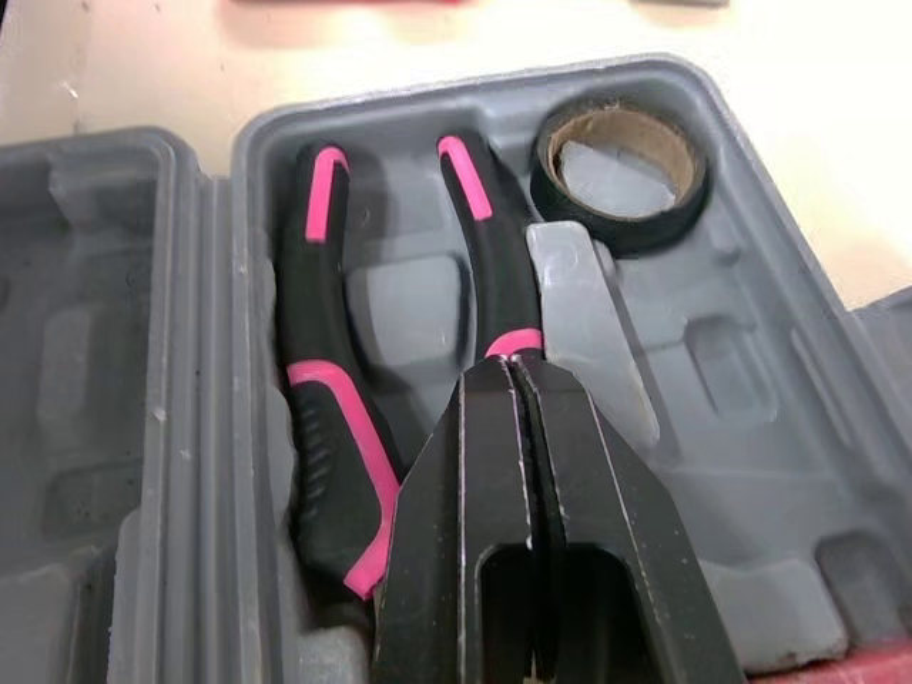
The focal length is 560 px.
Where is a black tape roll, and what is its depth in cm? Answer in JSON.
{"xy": [590, 121], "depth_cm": 13.3}
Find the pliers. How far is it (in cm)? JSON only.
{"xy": [349, 463], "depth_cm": 9.0}
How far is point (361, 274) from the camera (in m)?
0.122
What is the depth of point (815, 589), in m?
0.088
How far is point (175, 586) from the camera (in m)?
0.079
